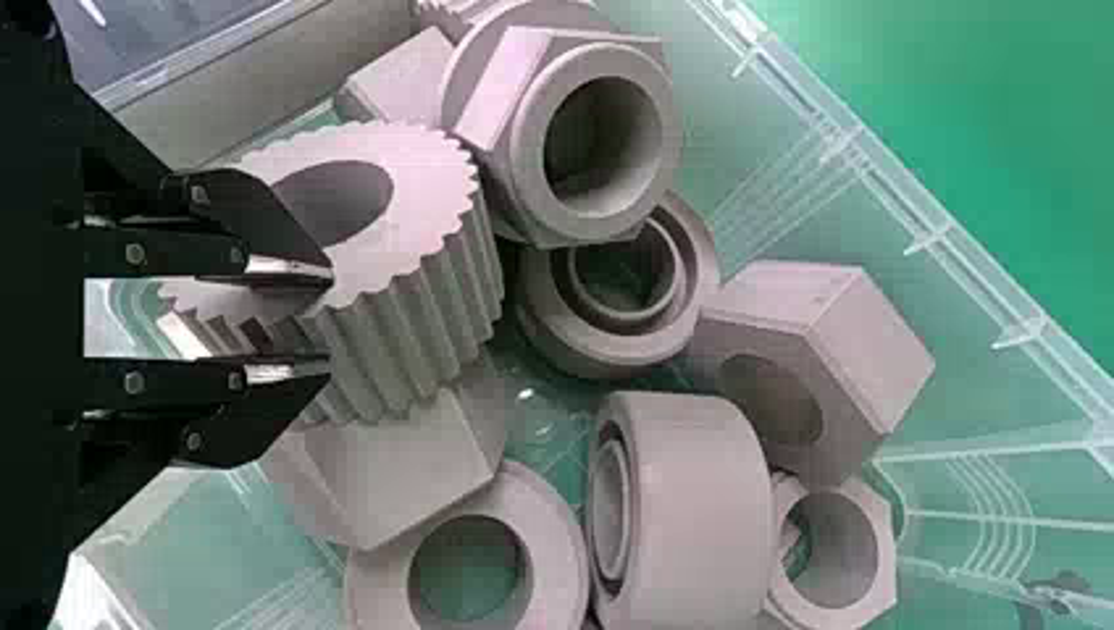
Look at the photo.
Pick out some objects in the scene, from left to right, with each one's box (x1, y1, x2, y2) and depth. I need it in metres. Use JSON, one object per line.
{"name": "clear plastic bin", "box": [63, 0, 1114, 630], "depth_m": 0.247}
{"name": "gray hexagonal nut", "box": [260, 357, 512, 551], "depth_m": 0.198}
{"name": "gray hexagonal nut", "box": [334, 29, 452, 126], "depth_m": 0.235}
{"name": "gray flanged hex nut", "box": [344, 462, 591, 630], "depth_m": 0.223}
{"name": "gray hexagonal nut", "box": [441, 3, 683, 249], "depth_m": 0.227}
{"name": "gray flanged hex nut", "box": [515, 192, 720, 378], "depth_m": 0.308}
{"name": "gray flanged hex nut", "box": [686, 260, 935, 486], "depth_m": 0.200}
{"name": "gray hexagonal nut", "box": [759, 475, 899, 630], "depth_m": 0.265}

